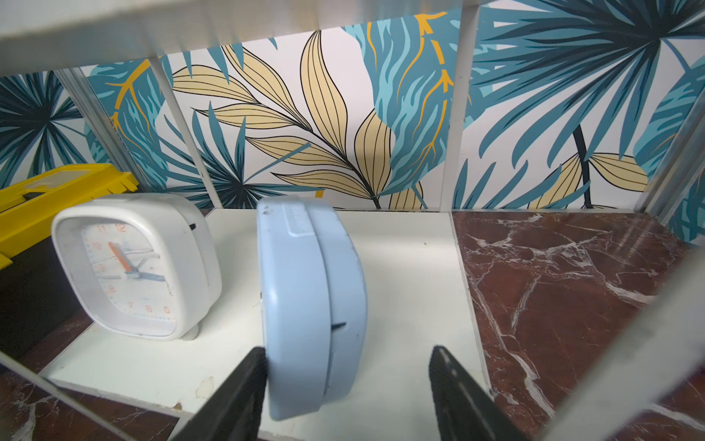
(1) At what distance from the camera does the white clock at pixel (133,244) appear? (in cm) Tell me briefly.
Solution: Measured from the camera, the white clock at pixel (133,244) is 16 cm away.
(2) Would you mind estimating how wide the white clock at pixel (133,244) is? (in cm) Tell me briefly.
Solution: To fit around the white clock at pixel (133,244), the fingers should spread 10 cm.
